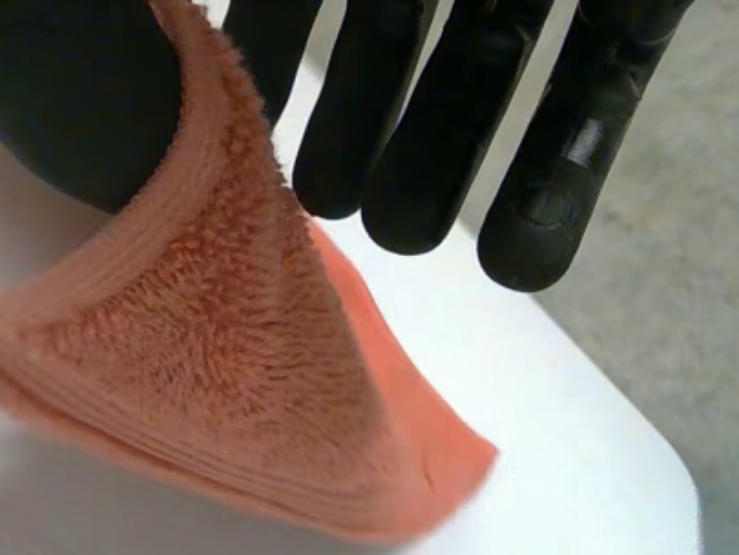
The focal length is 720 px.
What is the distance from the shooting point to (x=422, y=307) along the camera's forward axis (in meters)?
0.550

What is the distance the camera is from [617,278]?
69.0 centimetres

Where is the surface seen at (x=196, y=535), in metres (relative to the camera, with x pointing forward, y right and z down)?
(0.284, -0.070, 0.104)

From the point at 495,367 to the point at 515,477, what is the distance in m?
0.107

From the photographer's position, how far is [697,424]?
2.311ft

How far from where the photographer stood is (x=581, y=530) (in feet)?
1.611

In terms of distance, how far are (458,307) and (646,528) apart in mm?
217

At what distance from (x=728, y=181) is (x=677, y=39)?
12.7 cm

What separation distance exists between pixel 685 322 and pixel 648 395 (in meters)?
0.082

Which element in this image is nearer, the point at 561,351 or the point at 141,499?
the point at 141,499

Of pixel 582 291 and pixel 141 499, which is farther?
pixel 582 291

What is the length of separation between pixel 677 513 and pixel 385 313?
323 millimetres

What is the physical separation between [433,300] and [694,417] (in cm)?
31.0

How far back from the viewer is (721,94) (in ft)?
2.012

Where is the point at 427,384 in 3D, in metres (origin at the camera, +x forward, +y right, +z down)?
(0.473, 0.037, 0.069)

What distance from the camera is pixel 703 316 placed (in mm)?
673

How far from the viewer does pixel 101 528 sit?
0.258m

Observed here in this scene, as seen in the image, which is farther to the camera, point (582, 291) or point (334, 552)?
point (582, 291)

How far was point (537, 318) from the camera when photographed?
69.4 cm

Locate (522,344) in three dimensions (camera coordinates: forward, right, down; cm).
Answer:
(63.0, 12.9, 5.7)

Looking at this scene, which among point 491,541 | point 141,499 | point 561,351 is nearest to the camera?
point 141,499

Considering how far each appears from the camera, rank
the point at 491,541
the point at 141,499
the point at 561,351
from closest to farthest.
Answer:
the point at 141,499, the point at 491,541, the point at 561,351

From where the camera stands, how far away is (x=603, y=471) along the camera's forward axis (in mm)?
571
